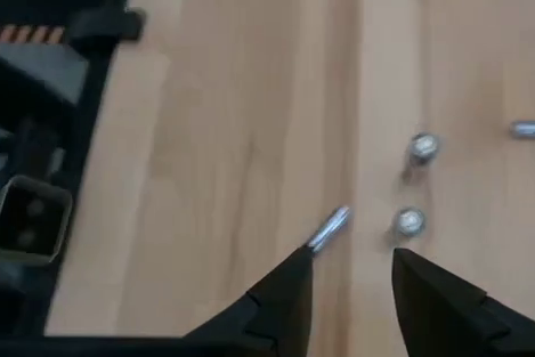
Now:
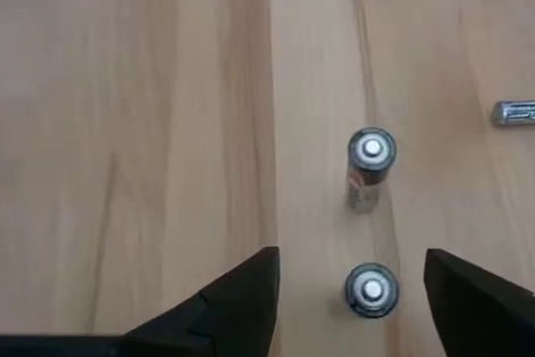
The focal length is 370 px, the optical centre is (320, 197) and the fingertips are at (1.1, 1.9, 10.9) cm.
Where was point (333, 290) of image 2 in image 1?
[387, 225]
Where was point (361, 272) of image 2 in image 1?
[404, 211]
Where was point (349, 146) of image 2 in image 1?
[410, 142]
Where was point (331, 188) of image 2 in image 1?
[393, 166]
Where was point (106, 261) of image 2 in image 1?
[245, 208]
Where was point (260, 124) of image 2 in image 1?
[350, 119]
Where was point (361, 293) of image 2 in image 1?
[406, 221]
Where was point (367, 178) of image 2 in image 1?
[419, 162]
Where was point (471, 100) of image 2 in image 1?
[497, 117]
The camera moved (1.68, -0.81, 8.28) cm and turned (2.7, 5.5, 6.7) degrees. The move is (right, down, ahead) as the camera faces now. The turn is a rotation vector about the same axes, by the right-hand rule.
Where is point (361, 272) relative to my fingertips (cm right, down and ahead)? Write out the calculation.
In image 1: (404, 211)
Lens distortion: small
Without the rotation = (404, 211) rotated by (-2.7, -5.5, -6.7) degrees = (370, 220)
Disparity in y = 220 - 272 = -52 px
Pixels from centre = 220 - 197 = 23 px
Depth = (focal length × move down - pixels from centre × move ahead) / disparity = (370 × (-0.81) - 23 × 8.28) / (-52) = (-299.7 - 190.44) / (-52) = -490.14 / (-52) = 9.4 cm
Right of the camera = (x - centre x) × depth / focal length = (361 - 320) × 9.4 / 370 = 1.0 cm
Down from the camera = (y - centre y) × depth / focal length = (272 - 197) × 9.4 / 370 = 1.9 cm
From the fingertips = (right, down, depth) - fingertips = (1.0, 1.9, 9.4) - (1.1, 1.9, 10.9) = (-0.1, 0.0, -1.5) cm
Would the fingertips close on that exact spot? yes
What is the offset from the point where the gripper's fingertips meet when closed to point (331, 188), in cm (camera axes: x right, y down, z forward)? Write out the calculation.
In image 1: (393, 166)
Lens distortion: small
Without the rotation = (393, 166) rotated by (-2.7, -5.5, -6.7) degrees = (354, 178)
Disparity in x = 354 - 331 = 23 px
Pixels from centre = 354 - 320 = 34 px
Depth = (focal length × move right - pixels from centre × move ahead) / disparity = (370 × 1.68 - 34 × 8.28) / 23 = (621.6 - 281.52) / 23 = 340.08 / 23 = 14.8 cm
Right of the camera = (x - centre x) × depth / focal length = (331 - 320) × 14.8 / 370 = 0.4 cm
Down from the camera = (y - centre y) × depth / focal length = (188 - 197) × 14.8 / 370 = -0.4 cm
From the fingertips = (right, down, depth) - fingertips = (0.4, -0.4, 14.8) - (1.1, 1.9, 10.9) = (-0.7, -2.3, 3.9) cm
Would the fingertips close on that exact spot? no
